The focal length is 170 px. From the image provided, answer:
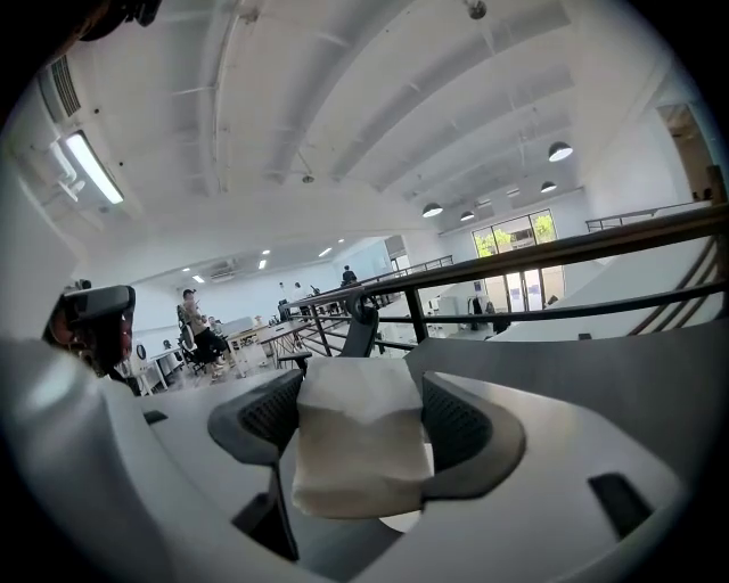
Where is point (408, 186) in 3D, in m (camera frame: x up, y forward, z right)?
(3.596, 5.241, 1.539)

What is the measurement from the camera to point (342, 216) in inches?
169.29

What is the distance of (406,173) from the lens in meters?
4.278

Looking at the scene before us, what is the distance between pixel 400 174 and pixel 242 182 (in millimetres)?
4054

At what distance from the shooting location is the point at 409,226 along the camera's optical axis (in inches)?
230.02

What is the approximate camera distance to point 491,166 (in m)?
4.101

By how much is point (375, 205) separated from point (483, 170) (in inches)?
154.76

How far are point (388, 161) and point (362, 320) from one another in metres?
4.762

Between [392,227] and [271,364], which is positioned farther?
[392,227]

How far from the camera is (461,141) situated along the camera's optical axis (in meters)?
3.165

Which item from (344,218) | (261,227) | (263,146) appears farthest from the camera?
(344,218)

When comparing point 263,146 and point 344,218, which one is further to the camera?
point 344,218

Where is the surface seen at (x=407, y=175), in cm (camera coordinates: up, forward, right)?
(353.4, 460.2, 134.4)

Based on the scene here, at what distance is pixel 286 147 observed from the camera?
2476mm

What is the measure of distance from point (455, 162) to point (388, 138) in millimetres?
2436

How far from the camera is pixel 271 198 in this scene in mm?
3264

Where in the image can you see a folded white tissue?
[359,438]

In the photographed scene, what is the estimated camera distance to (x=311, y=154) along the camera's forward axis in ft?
9.893
